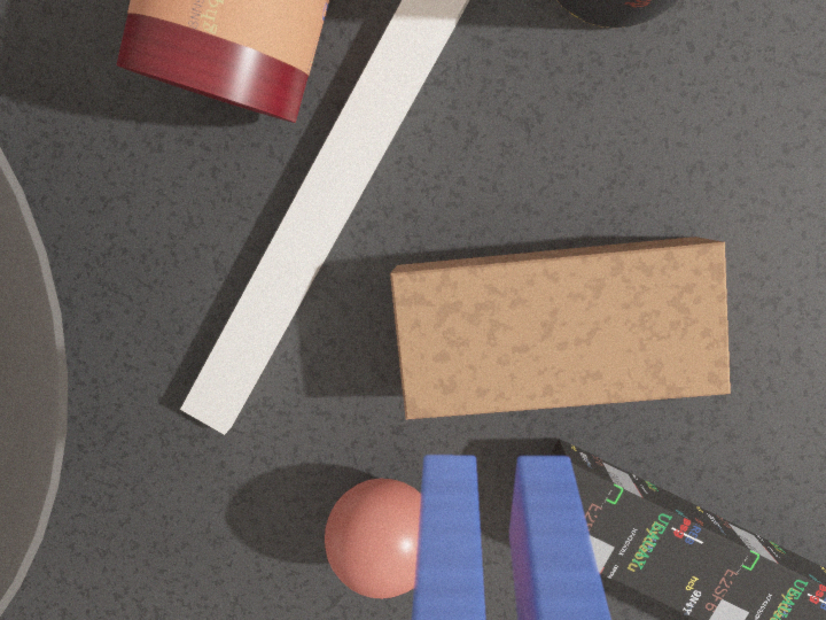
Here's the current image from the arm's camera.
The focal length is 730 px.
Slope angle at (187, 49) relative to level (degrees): 3 degrees
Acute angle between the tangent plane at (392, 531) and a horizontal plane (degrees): 36 degrees
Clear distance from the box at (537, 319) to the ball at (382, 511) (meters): 0.026 m
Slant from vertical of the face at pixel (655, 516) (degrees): 90 degrees
